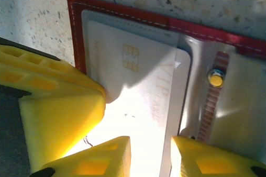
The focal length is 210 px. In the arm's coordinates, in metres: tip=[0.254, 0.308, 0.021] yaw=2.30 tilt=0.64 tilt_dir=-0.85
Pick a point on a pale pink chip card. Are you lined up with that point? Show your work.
Pale pink chip card: pixel (136, 71)
Where the gripper would land if it went straight down: (161, 135)
Offset right in the image ≈ -0.013 m
Offset up in the image ≈ 0.032 m
Image right, in the arm's axes = (cos(yaw), sin(yaw)) = (cos(2.30), sin(2.30)) = (-0.666, 0.746)
Image up, in the arm's axes = (-sin(yaw), cos(yaw)) = (-0.746, -0.666)
Move = offset right · image right + offset up · image up = -0.013 · (-0.666, 0.746) + 0.032 · (-0.746, -0.666) = (-0.015, -0.031) m
Target = tip + move = (0.254, 0.308) + (-0.015, -0.031) = (0.239, 0.277) m
Length of the move = √((-0.015)² + (-0.031)²) = 0.034 m
Lined up (within 0.02 m)? 0.034 ≥ 0.02, so no
